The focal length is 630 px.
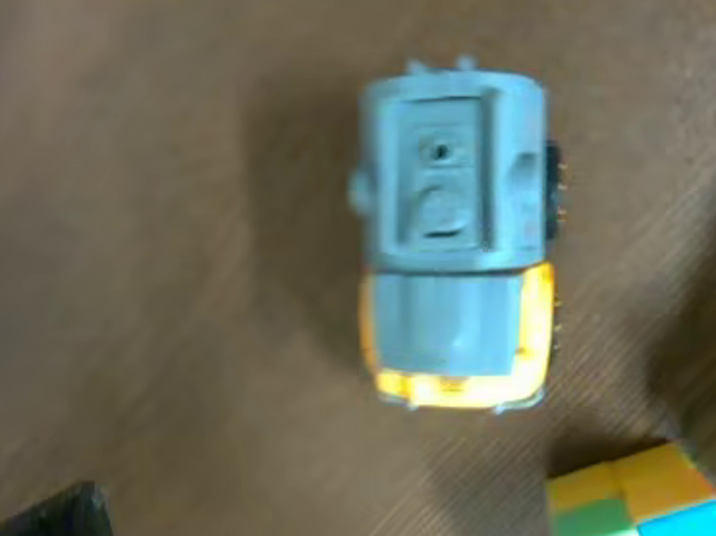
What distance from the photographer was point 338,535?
248 mm

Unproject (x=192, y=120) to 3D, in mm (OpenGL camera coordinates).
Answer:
(-62, 56, -246)

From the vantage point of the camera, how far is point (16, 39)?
0.261 metres

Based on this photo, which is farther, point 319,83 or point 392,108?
point 319,83

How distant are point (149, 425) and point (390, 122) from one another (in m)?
0.173

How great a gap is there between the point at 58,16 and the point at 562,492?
0.260m

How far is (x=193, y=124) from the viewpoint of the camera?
24.6 cm

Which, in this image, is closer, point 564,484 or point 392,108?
point 392,108

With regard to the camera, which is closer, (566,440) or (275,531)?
(566,440)

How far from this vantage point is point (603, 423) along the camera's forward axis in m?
0.218

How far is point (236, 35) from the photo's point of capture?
0.238 metres

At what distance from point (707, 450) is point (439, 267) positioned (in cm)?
13.2

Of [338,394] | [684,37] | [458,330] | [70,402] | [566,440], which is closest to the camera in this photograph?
[458,330]

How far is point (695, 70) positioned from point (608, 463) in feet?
0.455

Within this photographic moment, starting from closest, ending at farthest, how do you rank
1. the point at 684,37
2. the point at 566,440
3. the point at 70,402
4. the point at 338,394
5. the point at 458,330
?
the point at 458,330 < the point at 684,37 < the point at 566,440 < the point at 338,394 < the point at 70,402

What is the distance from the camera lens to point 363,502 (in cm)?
24.4

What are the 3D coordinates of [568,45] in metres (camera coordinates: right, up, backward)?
(0.072, 0.076, -0.209)

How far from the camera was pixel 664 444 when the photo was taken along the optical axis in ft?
0.699

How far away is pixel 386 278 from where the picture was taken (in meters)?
0.167

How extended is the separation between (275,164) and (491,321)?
0.384ft

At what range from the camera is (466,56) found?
21.6 cm

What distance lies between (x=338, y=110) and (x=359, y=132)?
0.44 inches

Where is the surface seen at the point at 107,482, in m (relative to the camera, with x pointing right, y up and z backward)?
(-0.106, -0.092, -0.272)
